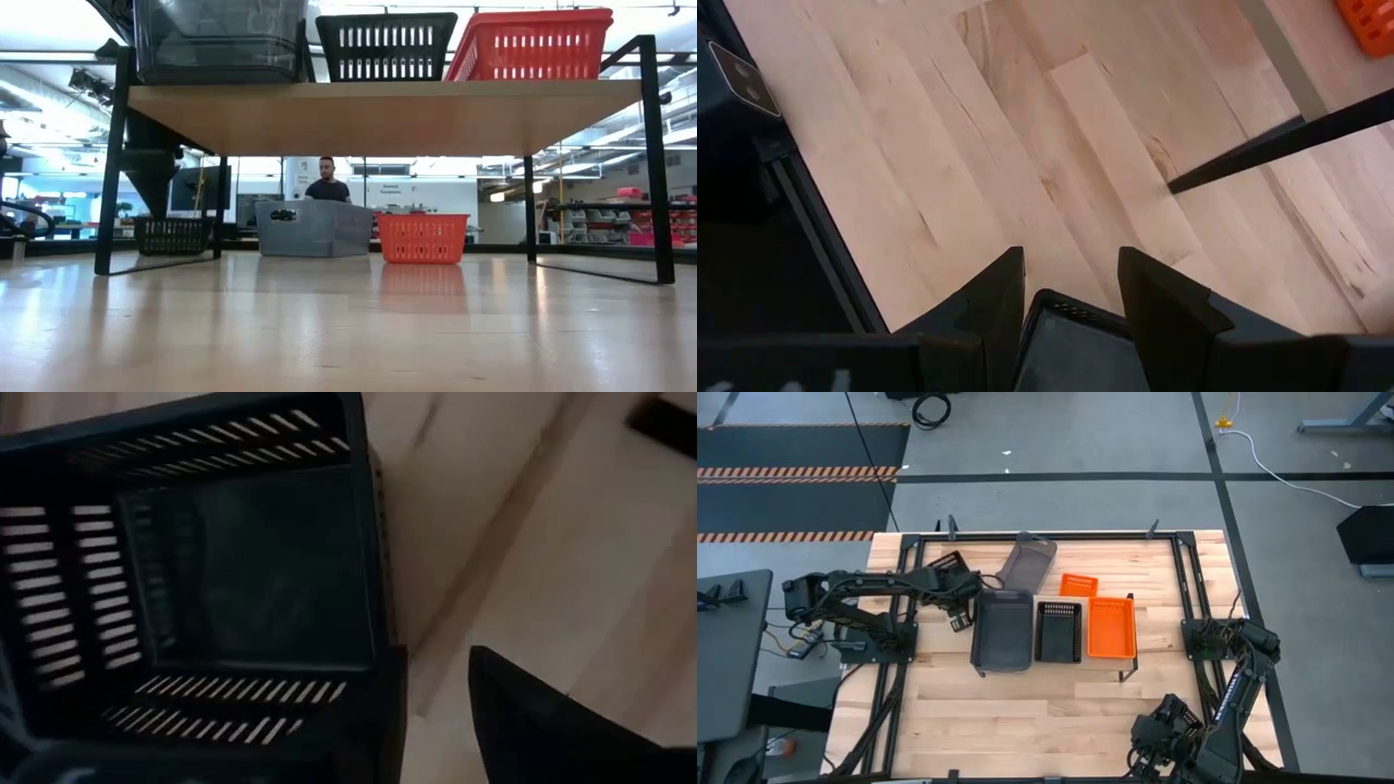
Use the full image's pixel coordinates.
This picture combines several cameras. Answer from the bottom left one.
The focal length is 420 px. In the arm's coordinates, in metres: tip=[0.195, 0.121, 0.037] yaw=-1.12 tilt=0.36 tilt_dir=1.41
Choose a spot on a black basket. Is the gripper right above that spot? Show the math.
Black basket: pixel (200, 568)
Where the gripper would land: (472, 630)
Error right in the image ≈ -0.119 m
Error up in the image ≈ 0.021 m
Image right, in the arm's axes = (cos(yaw), sin(yaw)) = (cos(-1.12), sin(-1.12)) = (0.436, -0.900)
Image up, in the arm's axes = (-sin(yaw), cos(yaw)) = (0.900, 0.436)
Move = error right × image right + error up × image up = -0.119 × (0.436, -0.900) + 0.021 × (0.900, 0.436) = (-0.033, 0.116) m
Goal = tip + move = (0.195, 0.121) + (-0.033, 0.116) = (0.162, 0.237) m
Length of the move = √((-0.033)² + 0.116²) = 0.121 m
Lined up (within 0.02 m)? 0.121 ≥ 0.02, so no
